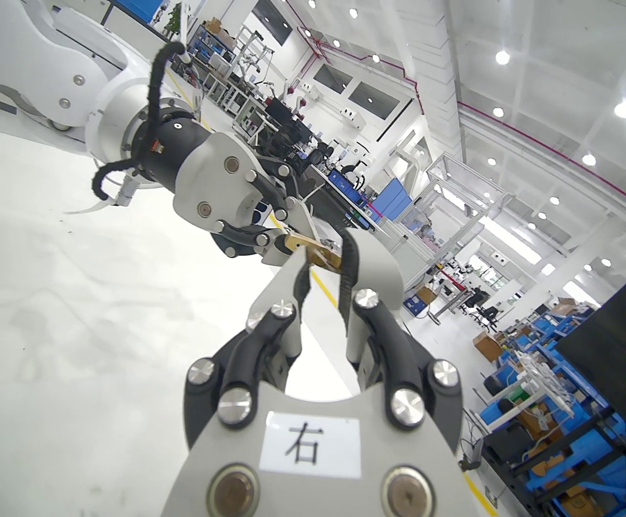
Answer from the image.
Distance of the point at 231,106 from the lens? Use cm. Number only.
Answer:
594.8
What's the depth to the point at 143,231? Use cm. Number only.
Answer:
38.2
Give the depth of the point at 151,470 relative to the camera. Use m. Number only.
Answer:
0.181
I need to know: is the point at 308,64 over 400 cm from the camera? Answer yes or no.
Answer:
Yes.
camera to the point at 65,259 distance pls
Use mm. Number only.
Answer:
265
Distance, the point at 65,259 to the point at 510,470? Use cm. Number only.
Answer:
278.4
